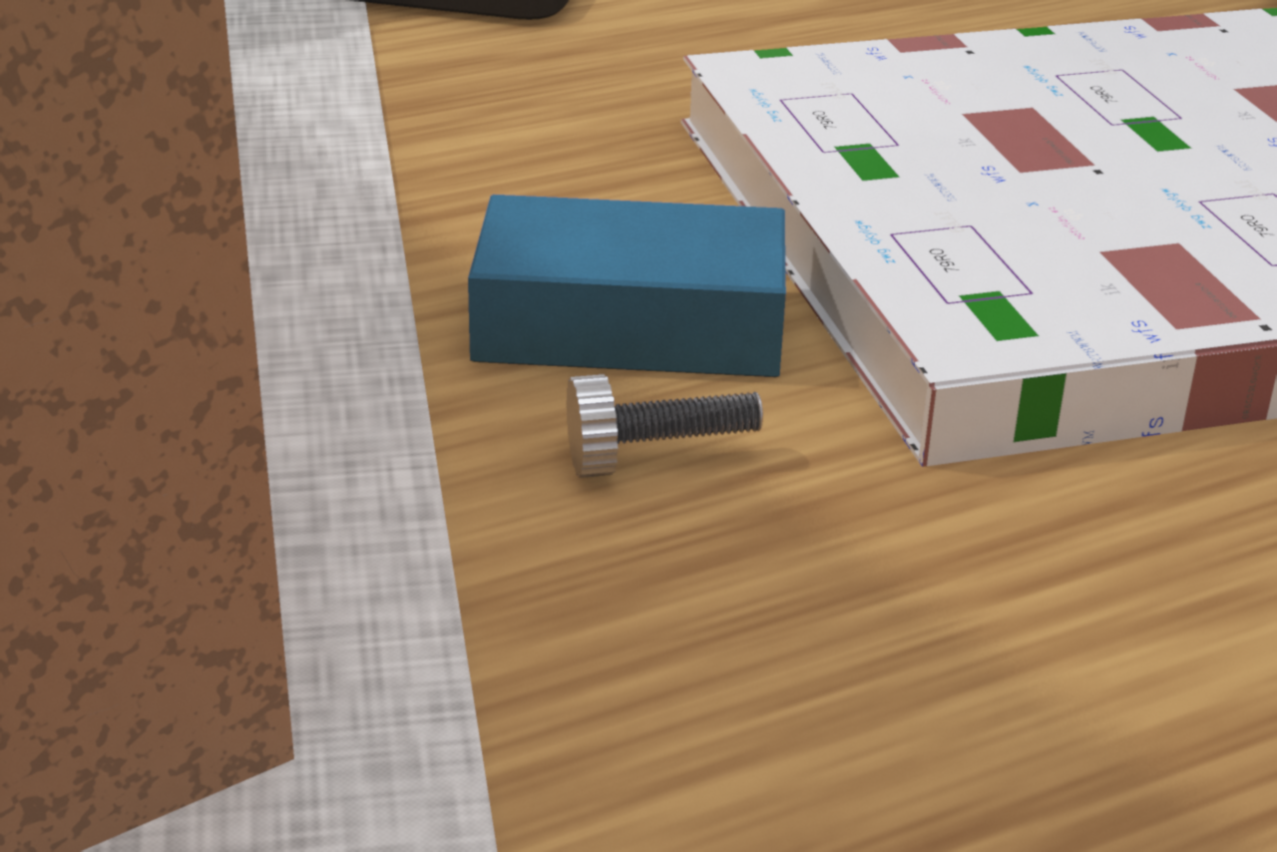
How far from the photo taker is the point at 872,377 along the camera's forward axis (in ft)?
1.343

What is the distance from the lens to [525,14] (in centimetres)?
57.0

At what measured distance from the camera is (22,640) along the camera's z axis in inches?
10.45

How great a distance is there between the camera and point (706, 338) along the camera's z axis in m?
0.406

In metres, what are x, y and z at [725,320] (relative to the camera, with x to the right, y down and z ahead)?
(0.018, -0.021, 0.403)

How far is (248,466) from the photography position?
0.903 feet

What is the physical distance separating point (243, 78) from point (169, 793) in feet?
0.925

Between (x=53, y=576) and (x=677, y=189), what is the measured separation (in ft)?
0.822

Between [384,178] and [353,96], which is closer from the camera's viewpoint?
[384,178]

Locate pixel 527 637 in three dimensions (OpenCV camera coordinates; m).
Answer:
(-0.019, 0.036, 0.336)

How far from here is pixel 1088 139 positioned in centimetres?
47.1

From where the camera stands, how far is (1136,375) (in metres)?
0.386

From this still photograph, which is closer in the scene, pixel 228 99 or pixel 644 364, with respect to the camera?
pixel 228 99

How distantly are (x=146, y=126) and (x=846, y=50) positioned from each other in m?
0.302

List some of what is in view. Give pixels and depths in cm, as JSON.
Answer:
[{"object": "bolt", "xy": [644, 421], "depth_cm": 37.3}]

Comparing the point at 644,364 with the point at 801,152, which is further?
the point at 801,152

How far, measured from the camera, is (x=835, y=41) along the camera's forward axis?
570mm

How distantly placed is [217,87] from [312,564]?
0.123 metres
